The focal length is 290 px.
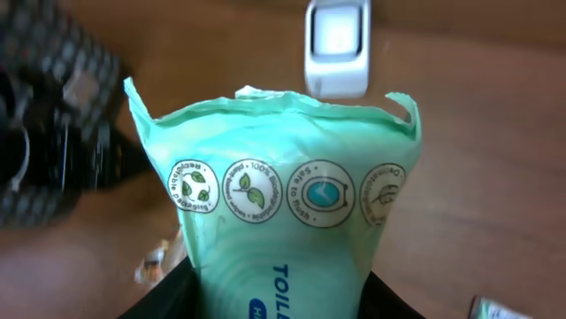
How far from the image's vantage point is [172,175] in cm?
7.2

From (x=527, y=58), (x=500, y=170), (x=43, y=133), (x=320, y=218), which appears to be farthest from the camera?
(x=527, y=58)

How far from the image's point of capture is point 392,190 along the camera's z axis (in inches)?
2.72

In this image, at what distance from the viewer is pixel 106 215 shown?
531mm

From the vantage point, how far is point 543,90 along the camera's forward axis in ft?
1.243

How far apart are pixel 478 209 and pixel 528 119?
13.9 cm

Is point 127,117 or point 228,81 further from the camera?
point 127,117

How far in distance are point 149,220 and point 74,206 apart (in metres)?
0.183

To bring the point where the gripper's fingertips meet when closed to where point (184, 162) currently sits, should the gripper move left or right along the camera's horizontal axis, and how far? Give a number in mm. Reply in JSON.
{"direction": "left", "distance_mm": 24}

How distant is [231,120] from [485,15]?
1.684ft

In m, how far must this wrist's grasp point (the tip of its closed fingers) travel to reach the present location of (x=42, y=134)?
0.305

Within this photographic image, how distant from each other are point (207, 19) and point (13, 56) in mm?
323

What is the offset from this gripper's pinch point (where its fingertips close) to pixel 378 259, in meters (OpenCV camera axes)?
(0.132, 0.101, 0.290)

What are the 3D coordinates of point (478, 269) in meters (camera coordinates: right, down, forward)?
(0.244, 0.137, 0.349)

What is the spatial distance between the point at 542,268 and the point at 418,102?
0.251 metres

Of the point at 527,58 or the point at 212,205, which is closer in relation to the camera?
the point at 212,205

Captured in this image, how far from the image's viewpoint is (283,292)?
68 mm

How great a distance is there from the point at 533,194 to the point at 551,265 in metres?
0.082

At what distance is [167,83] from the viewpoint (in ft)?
1.871

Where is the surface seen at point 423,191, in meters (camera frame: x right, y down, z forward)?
(0.195, 0.046, 0.390)

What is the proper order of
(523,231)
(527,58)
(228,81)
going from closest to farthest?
1. (523,231)
2. (527,58)
3. (228,81)

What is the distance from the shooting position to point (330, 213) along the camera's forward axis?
6.6cm

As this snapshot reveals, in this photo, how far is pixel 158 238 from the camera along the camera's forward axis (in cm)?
48.8

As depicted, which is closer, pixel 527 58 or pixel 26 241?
pixel 527 58

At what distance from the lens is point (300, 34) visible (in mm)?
511

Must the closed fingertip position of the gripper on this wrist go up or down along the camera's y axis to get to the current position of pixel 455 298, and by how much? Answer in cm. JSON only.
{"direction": "down", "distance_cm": 13.7}

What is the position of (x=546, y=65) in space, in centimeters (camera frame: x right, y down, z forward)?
(36.1, -12.6, 38.5)
